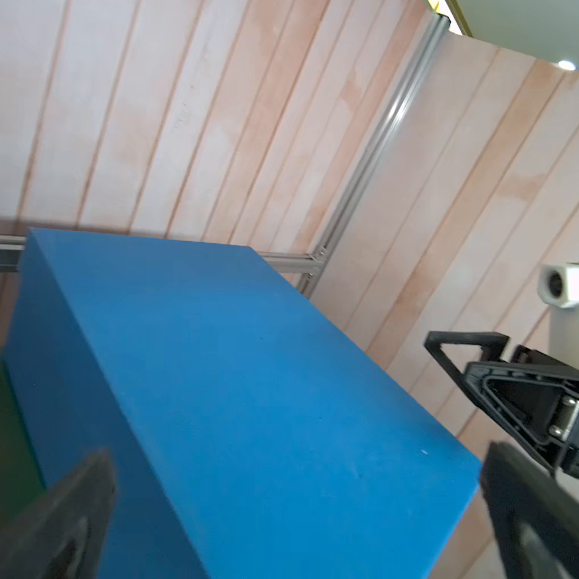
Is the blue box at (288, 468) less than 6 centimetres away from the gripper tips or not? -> no
